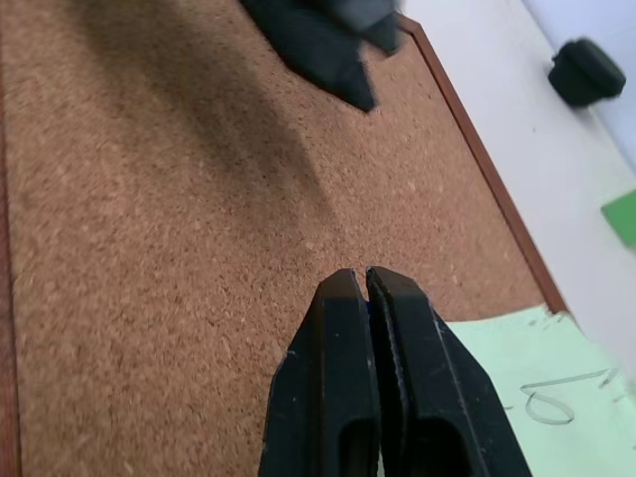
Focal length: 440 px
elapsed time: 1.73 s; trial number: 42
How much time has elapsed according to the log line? The elapsed time is 1.73 s.
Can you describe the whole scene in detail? A dark two-fingered gripper points at a brown, speckled, cork-like surface with a thin reddish-brown border. A blurry dark shape hangs over the surface at the top, casting a shadow. To the right are a white area with a small black object and a green item, and a pale green sheet with dark line markings.
Estimate the camera's range to the point at (239, 109). Round it. ~0.19 m
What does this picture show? It shows a close-up view from a gripper with dark fingers over a brown speckled board, beside a white surface and a pale green sheet.
is the point @ (546, 405) further away than 0.1 m from cam yes
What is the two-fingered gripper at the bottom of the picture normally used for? Grasping and holding objects
